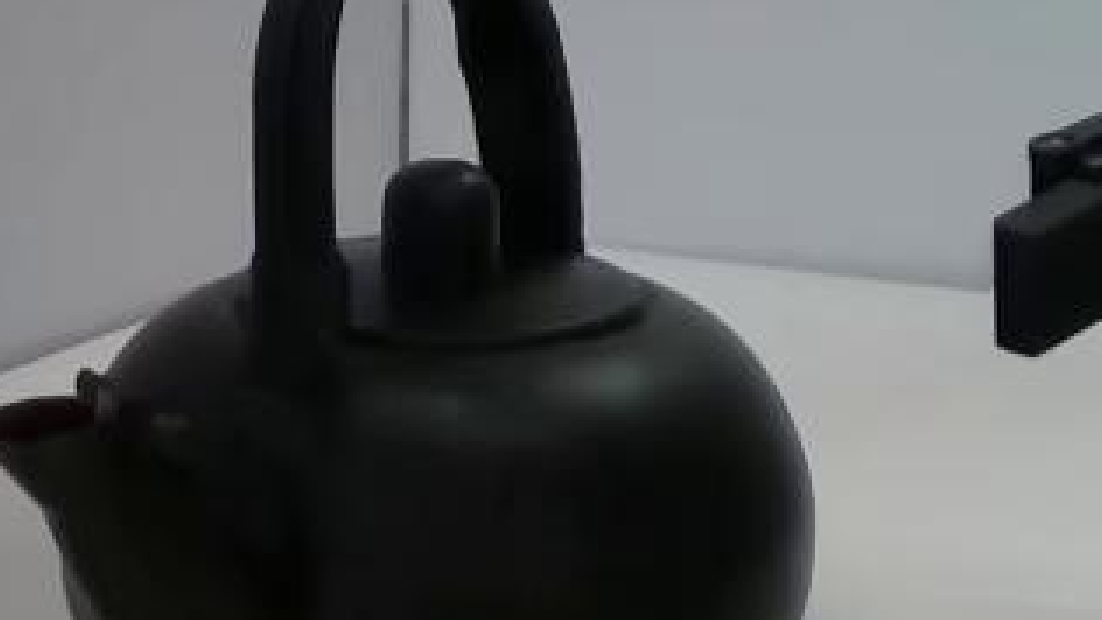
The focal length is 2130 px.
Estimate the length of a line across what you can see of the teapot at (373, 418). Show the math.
True size ≈ 11.5 cm
Edge pixels: (66, 598), (626, 272)
Apparent size = √((626 - 66)² + (598 - 272)²) = 648 px
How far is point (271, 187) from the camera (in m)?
0.337
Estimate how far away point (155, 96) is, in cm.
70.0
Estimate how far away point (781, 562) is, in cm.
36.5
